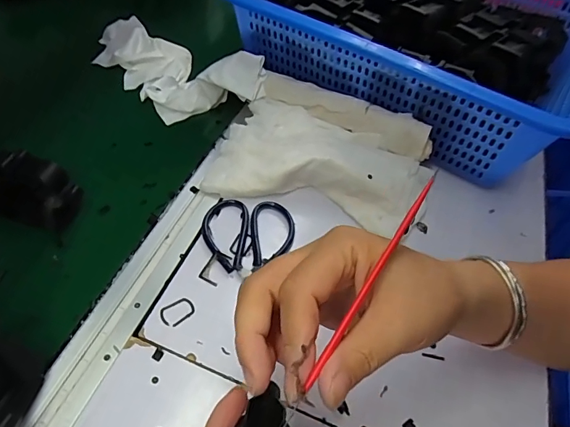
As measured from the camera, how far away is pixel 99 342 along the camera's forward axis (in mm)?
311

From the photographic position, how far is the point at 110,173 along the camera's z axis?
426 mm

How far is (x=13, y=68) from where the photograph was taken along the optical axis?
0.654 meters

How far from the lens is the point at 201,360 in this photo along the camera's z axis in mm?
312

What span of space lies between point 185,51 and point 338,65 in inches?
9.03

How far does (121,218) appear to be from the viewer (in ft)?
1.290

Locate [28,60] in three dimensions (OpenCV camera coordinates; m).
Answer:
(-0.412, -0.247, 0.654)

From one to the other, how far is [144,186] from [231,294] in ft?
0.515

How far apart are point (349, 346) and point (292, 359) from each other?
0.089 feet

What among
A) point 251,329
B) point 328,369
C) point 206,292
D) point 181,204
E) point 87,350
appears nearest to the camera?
point 328,369

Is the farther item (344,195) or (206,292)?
(344,195)

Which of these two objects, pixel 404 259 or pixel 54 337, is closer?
pixel 404 259

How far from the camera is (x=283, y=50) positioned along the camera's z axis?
46.3cm

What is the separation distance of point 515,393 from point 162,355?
0.849 ft

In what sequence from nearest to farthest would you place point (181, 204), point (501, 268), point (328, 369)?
point (328, 369), point (501, 268), point (181, 204)

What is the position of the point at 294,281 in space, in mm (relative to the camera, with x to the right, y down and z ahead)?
(4, 32, 199)

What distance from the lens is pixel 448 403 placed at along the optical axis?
311mm

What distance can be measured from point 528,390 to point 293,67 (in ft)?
1.224

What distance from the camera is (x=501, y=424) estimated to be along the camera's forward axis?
0.307 meters

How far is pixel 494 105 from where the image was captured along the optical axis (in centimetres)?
35.4

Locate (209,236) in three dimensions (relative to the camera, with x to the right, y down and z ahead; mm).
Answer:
(-69, 21, 378)

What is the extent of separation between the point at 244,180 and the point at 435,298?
0.760 ft
